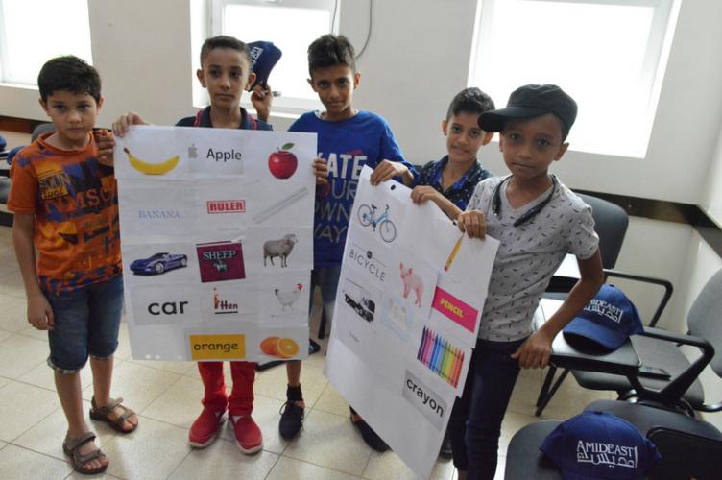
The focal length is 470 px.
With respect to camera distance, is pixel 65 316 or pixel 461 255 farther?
pixel 65 316

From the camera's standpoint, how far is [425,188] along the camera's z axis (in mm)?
1329

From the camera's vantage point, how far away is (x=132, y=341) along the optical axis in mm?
1593

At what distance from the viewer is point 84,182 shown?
1501 mm

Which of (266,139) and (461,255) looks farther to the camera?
(266,139)

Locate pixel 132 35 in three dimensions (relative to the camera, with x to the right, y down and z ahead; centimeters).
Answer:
(-156, -140, 323)

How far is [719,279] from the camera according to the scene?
176 cm

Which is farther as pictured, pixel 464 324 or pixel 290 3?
pixel 290 3

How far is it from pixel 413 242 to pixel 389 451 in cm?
99

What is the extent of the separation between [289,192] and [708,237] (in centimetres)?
211

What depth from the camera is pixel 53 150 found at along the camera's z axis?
4.81ft

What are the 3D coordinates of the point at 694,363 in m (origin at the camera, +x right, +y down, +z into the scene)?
(1.07, 0.40, 1.51)

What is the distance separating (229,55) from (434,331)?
1.09 meters

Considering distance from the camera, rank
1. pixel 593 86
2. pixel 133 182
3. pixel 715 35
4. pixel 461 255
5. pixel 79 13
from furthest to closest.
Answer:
pixel 79 13 > pixel 593 86 > pixel 715 35 > pixel 133 182 > pixel 461 255

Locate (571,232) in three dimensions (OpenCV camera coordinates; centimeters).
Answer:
(52, -2, 117)

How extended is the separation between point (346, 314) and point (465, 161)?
0.65 meters

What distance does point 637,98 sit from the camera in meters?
2.76

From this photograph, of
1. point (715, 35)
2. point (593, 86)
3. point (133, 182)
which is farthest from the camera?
point (593, 86)

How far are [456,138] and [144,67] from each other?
8.81 ft

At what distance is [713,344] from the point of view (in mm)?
1635

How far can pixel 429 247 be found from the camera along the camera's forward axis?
1310 millimetres

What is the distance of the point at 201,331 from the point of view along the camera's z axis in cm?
164

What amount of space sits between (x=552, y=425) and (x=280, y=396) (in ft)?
4.13
